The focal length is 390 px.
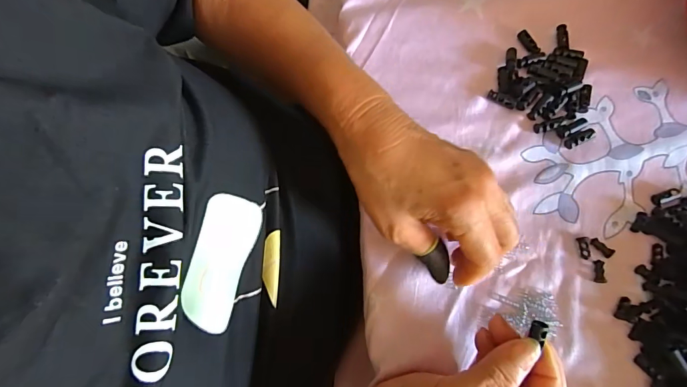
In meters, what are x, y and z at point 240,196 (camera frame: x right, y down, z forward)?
(-0.064, 0.002, 0.243)

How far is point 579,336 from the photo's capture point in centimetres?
28.2

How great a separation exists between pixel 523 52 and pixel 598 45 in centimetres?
6.9

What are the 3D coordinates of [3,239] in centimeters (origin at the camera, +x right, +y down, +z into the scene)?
(-12.4, 1.7, 14.3)

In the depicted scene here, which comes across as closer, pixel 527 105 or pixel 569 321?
pixel 569 321

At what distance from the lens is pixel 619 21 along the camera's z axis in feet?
1.180

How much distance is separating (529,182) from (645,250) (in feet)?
0.318

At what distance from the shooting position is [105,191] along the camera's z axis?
0.578 feet

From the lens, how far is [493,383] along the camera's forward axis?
214 millimetres

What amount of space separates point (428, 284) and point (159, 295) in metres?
0.187

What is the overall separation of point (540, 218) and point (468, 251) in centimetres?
10.5

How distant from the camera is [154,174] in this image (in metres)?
0.197

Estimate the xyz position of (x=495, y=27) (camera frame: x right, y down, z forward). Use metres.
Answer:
(0.140, -0.153, 0.363)

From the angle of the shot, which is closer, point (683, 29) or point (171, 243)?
point (171, 243)

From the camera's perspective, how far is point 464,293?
0.294m

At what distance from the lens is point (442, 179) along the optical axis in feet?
0.757

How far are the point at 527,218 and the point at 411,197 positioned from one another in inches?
5.14

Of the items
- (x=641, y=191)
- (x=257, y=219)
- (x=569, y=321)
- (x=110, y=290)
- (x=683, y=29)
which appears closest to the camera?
(x=110, y=290)

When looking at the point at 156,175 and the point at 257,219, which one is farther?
the point at 257,219

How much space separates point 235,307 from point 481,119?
24.7 cm

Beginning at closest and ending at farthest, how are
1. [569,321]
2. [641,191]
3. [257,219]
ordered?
[257,219] → [569,321] → [641,191]

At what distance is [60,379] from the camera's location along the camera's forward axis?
16.3 centimetres

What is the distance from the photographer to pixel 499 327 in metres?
0.242
